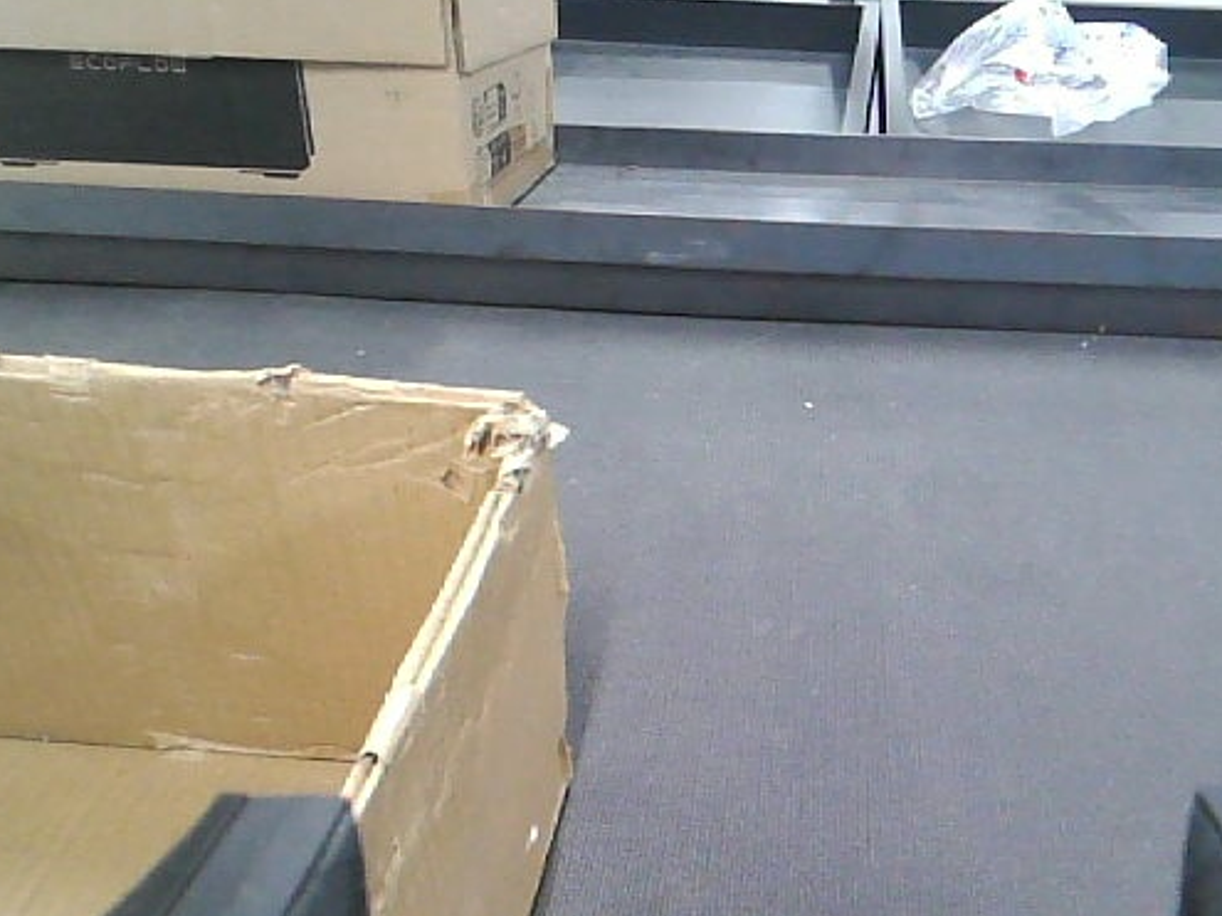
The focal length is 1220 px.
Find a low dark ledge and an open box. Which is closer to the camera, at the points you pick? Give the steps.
Low dark ledge: pixel (961, 245), depth: about 87.3 cm
Open box: pixel (220, 581), depth: about 43.8 cm
Compare the depths: 43.8 < 87.3
Closer to the camera: open box
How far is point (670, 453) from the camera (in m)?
0.765
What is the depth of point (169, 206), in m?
0.882
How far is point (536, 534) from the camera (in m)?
0.427
